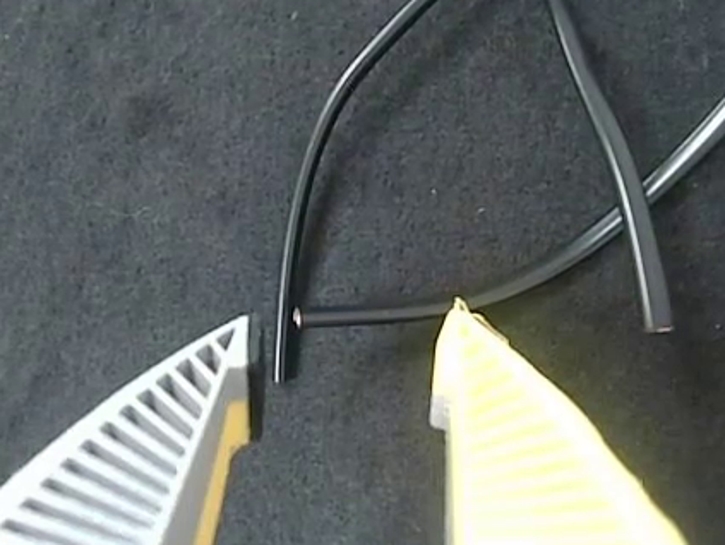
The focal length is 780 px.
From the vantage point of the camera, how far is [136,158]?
18.2cm

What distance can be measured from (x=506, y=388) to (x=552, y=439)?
1.3 cm

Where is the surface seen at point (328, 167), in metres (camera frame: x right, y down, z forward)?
(-0.008, -0.024, 0.173)

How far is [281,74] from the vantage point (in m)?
0.178

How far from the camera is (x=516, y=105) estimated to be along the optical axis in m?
0.168

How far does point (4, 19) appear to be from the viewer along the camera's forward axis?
194mm

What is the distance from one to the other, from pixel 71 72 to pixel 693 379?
15.6 cm

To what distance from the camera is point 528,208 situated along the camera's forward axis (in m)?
0.165

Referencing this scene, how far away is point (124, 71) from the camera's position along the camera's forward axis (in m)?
0.185

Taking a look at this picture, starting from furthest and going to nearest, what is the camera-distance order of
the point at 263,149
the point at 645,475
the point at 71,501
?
the point at 263,149 > the point at 645,475 > the point at 71,501

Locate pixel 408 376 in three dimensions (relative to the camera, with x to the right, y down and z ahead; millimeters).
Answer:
(9, 21, 165)

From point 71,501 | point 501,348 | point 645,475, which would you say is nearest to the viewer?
point 71,501

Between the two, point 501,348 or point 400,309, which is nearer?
point 501,348

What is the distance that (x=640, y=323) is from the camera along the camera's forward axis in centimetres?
15.8

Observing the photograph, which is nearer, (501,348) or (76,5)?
(501,348)

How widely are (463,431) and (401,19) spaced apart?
3.88 inches

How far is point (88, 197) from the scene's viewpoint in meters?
0.183

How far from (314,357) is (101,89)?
85 mm

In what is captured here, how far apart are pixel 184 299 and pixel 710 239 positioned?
11.0 cm

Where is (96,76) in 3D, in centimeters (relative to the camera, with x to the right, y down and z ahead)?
(-6.6, -4.9, 18.7)

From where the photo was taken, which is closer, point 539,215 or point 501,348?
point 501,348

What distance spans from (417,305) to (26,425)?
0.094m

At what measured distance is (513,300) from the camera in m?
0.163
